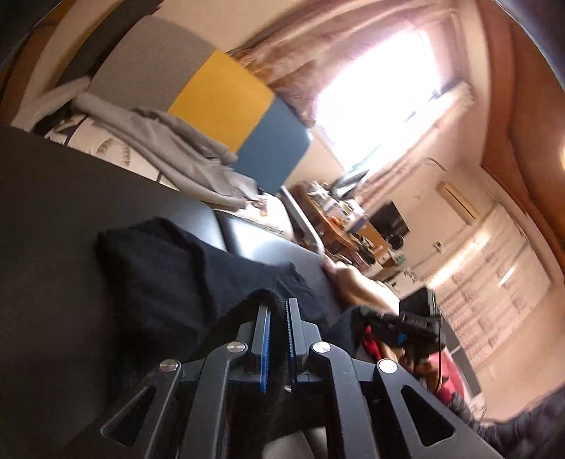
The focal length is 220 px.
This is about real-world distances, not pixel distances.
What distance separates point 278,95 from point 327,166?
0.86 m

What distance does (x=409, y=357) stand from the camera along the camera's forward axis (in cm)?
27.6

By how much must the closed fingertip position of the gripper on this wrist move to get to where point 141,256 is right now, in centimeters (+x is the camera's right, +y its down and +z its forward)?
(-14.6, -2.3, 7.2)

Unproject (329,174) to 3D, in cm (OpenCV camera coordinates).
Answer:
(44.8, -61.0, 175.1)

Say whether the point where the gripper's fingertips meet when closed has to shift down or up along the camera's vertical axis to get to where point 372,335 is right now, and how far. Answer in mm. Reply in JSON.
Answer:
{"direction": "down", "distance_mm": 99}

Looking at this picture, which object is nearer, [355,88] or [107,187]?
[107,187]

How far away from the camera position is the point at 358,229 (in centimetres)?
227.0

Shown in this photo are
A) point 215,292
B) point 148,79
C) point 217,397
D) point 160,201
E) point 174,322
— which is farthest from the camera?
point 148,79

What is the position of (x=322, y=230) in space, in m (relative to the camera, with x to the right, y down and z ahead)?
(0.322, -0.107, 1.508)

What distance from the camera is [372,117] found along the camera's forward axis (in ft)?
4.70

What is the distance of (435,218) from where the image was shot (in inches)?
106.53

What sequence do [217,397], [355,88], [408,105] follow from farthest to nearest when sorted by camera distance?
[408,105]
[355,88]
[217,397]

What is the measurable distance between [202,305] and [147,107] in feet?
2.53

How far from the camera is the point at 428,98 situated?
1421mm

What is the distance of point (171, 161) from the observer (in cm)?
58.7

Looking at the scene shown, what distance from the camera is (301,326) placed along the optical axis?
0.10 metres

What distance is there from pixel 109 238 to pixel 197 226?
0.20m

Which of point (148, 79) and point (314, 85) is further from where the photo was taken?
point (314, 85)

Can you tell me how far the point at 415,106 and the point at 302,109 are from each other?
1.46 metres

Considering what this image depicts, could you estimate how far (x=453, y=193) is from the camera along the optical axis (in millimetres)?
2512

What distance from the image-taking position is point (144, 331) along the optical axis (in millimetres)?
158

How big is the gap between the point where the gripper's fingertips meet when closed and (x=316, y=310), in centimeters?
32.6

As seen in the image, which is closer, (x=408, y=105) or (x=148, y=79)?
(x=148, y=79)

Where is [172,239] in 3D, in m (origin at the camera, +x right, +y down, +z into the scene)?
(-0.141, -0.008, 0.269)

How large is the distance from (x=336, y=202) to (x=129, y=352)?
161.7 centimetres

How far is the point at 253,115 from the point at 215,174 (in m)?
0.35

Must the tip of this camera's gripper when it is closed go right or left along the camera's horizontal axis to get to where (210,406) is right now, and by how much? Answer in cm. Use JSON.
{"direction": "left", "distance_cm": 2.0}
